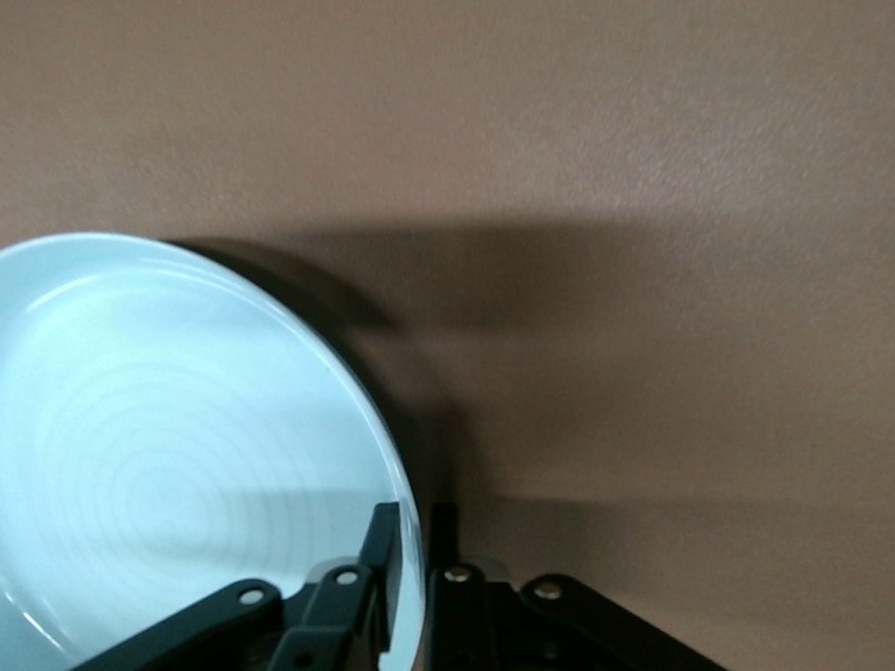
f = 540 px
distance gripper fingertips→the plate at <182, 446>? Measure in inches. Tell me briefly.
My estimate: 3.2 inches.

